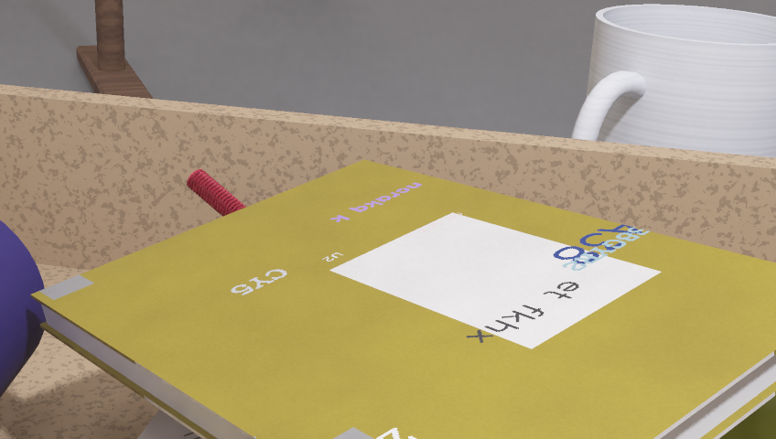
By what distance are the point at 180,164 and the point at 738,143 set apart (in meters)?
0.220

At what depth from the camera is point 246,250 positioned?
310 millimetres

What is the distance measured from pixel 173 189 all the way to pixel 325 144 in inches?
2.60

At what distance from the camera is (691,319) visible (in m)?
0.235

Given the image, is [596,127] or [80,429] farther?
[596,127]

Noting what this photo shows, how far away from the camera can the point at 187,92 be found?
2.442 ft

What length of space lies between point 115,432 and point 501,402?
0.166 meters

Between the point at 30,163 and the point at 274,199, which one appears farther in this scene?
the point at 30,163

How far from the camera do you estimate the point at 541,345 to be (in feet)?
0.768

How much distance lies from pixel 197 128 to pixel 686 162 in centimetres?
18.4

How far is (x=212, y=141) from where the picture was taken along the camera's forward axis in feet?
1.387

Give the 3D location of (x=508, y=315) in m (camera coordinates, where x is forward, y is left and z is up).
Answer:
(0.249, -0.028, -0.022)

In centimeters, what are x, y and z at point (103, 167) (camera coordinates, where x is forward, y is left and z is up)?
(43.5, 11.3, 2.1)

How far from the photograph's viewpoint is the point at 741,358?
217mm

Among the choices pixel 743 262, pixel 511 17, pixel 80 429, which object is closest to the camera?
pixel 743 262

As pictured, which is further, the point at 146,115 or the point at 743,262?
the point at 146,115

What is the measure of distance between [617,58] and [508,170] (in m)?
0.077

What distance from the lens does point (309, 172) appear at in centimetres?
42.0

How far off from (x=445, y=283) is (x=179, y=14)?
800 millimetres

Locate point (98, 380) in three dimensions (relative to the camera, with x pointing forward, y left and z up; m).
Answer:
(0.368, 0.098, -0.054)

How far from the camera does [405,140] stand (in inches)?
16.07

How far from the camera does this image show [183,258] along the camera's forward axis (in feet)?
1.021

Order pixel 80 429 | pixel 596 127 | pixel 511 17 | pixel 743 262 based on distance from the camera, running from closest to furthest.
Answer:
pixel 743 262 < pixel 80 429 < pixel 596 127 < pixel 511 17
